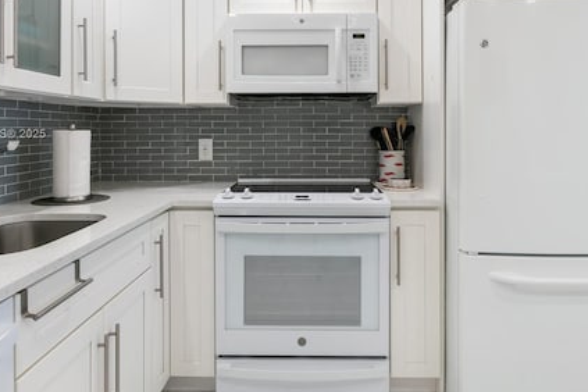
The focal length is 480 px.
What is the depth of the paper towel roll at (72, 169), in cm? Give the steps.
Edge pixels: (72, 128), (72, 201)
Real size ≈ 30.4 cm
Size in the image = 201 − 128 = 73 px
Depth = focal length × real size / size in the image = 480 × 30.4 / 73 = 199.9 cm
